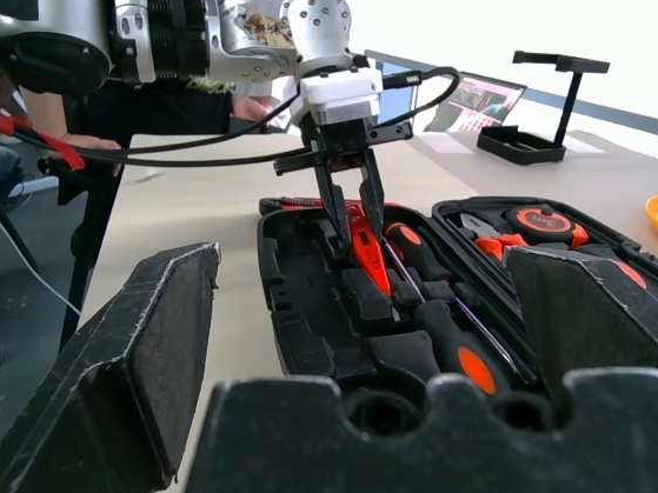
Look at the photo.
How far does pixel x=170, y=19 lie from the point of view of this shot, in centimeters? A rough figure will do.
It's 32 centimeters away.
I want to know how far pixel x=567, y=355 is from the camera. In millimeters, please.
About 78 millimeters.
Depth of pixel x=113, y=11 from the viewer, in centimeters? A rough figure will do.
Estimated at 30 centimeters.
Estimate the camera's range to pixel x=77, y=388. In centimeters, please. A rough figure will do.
The depth is 6 centimeters.
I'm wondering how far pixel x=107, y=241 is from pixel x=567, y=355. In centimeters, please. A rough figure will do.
Approximately 37 centimeters.
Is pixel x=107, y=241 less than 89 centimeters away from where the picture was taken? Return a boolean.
True
